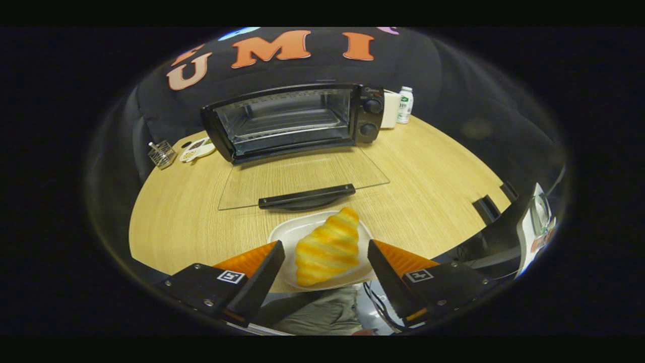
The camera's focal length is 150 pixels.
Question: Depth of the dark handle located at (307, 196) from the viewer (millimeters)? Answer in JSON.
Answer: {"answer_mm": 243}

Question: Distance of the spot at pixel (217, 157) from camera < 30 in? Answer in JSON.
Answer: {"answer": true}

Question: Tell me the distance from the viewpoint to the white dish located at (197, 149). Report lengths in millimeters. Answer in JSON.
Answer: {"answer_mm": 431}

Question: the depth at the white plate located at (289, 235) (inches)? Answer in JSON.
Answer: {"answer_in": 8.8}

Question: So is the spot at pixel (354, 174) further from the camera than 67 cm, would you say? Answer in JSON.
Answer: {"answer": false}

